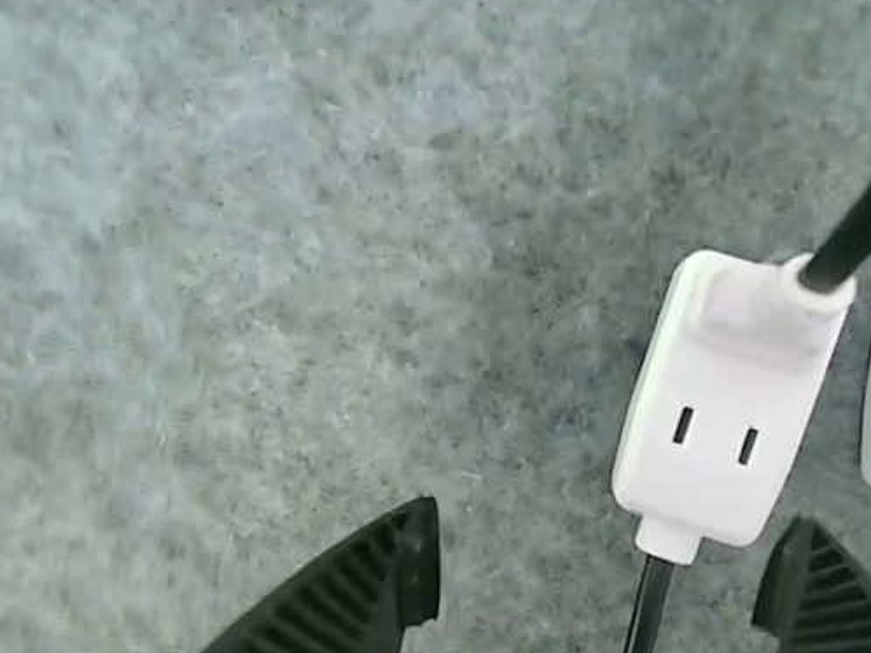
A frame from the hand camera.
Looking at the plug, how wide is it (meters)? Maybe 0.031 meters.
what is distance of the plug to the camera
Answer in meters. About 0.123 meters.
